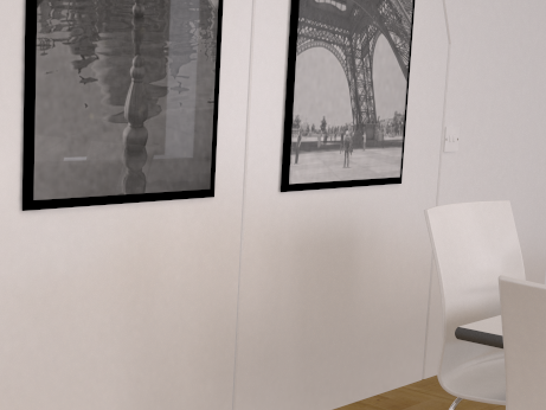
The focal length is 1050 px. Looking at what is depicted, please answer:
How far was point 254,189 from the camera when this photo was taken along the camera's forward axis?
11.8 feet

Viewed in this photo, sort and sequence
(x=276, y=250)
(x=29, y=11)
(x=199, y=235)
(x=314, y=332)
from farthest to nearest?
(x=314, y=332), (x=276, y=250), (x=199, y=235), (x=29, y=11)

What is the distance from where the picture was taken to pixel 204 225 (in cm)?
342

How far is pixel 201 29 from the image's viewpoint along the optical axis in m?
3.29

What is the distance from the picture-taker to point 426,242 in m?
4.56

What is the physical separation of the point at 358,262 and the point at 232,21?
1.19 meters

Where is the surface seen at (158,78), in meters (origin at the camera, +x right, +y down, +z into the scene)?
(-0.35, -0.38, 3.16)

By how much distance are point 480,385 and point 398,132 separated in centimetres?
157

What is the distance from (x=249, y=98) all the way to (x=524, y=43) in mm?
1987

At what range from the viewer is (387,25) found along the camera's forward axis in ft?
13.5

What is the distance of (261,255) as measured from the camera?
3676mm

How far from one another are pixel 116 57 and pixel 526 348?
5.27 ft

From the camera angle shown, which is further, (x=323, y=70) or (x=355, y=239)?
(x=355, y=239)

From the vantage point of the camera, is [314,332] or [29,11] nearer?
[29,11]

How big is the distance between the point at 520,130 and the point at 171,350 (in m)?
2.45

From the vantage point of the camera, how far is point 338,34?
3.86 meters

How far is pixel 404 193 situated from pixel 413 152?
0.18 metres

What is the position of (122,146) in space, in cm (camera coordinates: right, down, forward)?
(-44, -17, 308)

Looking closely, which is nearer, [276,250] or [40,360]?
[40,360]

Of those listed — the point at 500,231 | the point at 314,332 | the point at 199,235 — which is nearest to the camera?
the point at 500,231

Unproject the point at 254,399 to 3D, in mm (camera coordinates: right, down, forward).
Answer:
(-68, 696, 3734)

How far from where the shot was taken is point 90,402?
3.10 metres

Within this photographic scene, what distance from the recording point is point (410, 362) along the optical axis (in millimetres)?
4565
